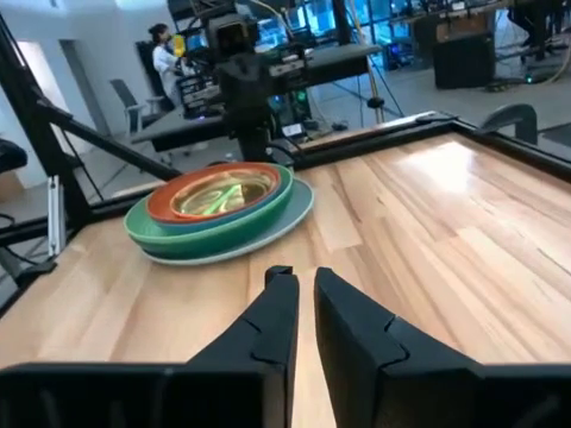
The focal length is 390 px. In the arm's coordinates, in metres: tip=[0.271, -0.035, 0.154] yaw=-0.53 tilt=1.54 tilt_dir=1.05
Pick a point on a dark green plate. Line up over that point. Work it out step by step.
Dark green plate: at (205, 235)
Going straight down, the gripper lands: below the image
Offset right in the image: about -0.122 m
Offset up in the image: about 0.320 m
Image right, in the arm's axes = (cos(yaw), sin(yaw)) = (cos(-0.53), sin(-0.53)) = (0.863, -0.506)
Image up, in the arm's axes = (-sin(yaw), cos(yaw)) = (0.506, 0.863)
Move = offset right * image right + offset up * image up = -0.122 * (0.863, -0.506) + 0.320 * (0.506, 0.863) = (0.057, 0.338) m
New position = tip + move = (0.271, -0.035) + (0.057, 0.338) = (0.328, 0.303) m
Length of the move = sqrt(0.057^2 + 0.338^2) = 0.343 m
Already lined up (within 0.02 m)? 0.343 >= 0.02, so no
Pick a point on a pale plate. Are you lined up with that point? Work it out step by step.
Pale plate: at (297, 213)
Going straight down, the gripper lands: below the image
Offset right in the image: about -0.011 m
Offset up in the image: about 0.378 m
Image right, in the arm's axes = (cos(yaw), sin(yaw)) = (cos(-0.53), sin(-0.53)) = (0.863, -0.506)
Image up, in the arm's axes = (-sin(yaw), cos(yaw)) = (0.506, 0.863)
Move = offset right * image right + offset up * image up = -0.011 * (0.863, -0.506) + 0.378 * (0.506, 0.863) = (0.182, 0.332) m
New position = tip + move = (0.271, -0.035) + (0.182, 0.332) = (0.453, 0.297) m
Length of the move = sqrt(0.182^2 + 0.332^2) = 0.379 m
Lined up (within 0.02 m)? 0.379 >= 0.02, so no
